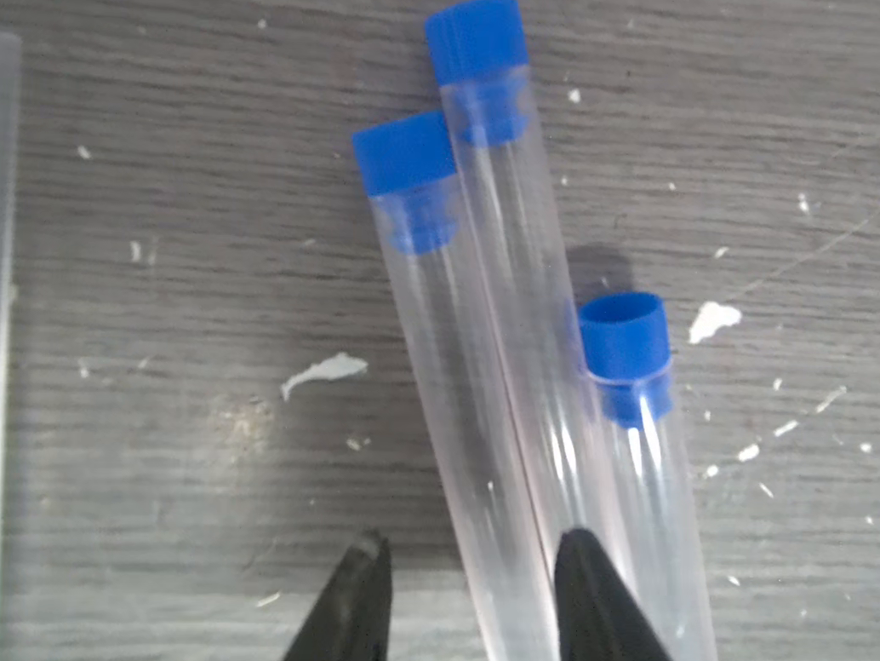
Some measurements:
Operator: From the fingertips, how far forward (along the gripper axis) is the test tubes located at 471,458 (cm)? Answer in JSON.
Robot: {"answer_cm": 1.8}
